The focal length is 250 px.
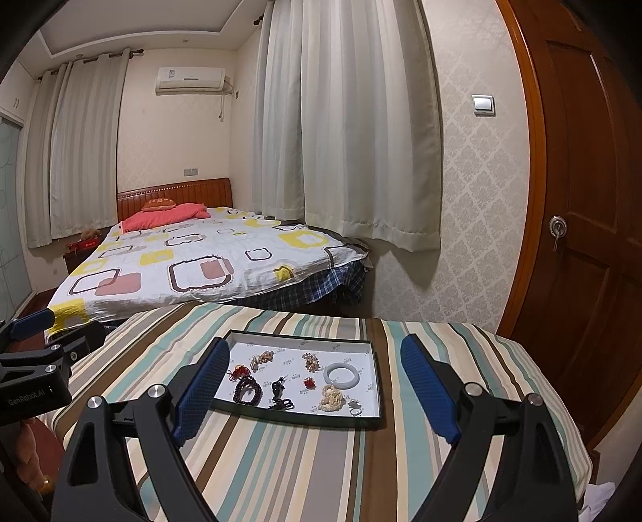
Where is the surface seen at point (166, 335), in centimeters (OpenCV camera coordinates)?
(-39.0, 16.1, 55.6)

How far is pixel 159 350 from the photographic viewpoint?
495mm

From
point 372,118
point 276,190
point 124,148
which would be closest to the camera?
point 372,118

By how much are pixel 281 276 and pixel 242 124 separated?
2.178 m

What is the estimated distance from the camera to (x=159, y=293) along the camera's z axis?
2.434 ft

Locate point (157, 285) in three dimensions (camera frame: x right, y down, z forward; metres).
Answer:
(-0.573, 0.038, 0.773)

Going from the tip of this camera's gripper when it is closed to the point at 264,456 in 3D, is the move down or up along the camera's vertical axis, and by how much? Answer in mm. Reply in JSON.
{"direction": "down", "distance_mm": 235}

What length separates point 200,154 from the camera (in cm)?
244.4

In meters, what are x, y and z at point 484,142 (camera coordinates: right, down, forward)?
(0.618, -0.479, 0.627)

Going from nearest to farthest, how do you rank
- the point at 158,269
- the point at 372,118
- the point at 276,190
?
1. the point at 158,269
2. the point at 372,118
3. the point at 276,190

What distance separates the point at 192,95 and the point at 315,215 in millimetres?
2418

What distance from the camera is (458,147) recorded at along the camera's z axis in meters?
0.722

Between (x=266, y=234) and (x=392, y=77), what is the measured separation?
1038 millimetres

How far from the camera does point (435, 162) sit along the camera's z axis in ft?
2.595

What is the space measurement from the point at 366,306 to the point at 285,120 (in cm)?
124.9

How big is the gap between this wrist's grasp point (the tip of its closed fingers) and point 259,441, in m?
0.304

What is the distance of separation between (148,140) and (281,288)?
8.259ft

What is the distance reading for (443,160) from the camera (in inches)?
31.00

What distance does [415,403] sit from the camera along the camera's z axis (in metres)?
0.382

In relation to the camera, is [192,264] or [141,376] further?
[192,264]

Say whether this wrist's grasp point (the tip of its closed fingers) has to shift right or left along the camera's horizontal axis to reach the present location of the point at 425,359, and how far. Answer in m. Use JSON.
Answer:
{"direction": "right", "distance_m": 0.045}

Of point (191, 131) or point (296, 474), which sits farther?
point (191, 131)

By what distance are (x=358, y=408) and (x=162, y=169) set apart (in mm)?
2944

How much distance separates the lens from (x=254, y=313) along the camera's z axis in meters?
0.719

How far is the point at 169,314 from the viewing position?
2.184 feet

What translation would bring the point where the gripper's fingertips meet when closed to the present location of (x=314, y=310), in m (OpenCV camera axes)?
(0.005, 0.128, 1.011)

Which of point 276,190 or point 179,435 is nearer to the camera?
point 179,435
